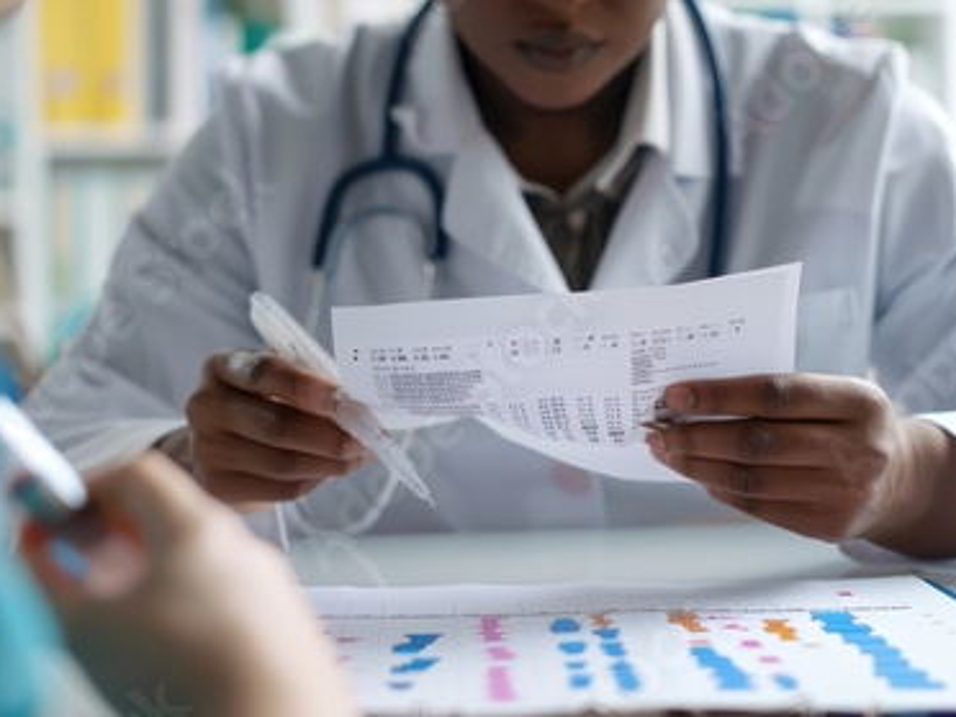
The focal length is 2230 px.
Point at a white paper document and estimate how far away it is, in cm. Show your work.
Pixel: (566, 358)
Edge pixels: (345, 379), (792, 343)
Span in the image = sqrt((792 - 345)^2 + (379 - 343)^2) = 448 px
Physical span ≈ 20.5 cm
Distance = focal length * physical span / span in the image = 2230 * 20.5 / 448 = 102.0 cm
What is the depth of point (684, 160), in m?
1.393
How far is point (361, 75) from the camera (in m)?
1.470
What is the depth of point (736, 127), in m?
1.427
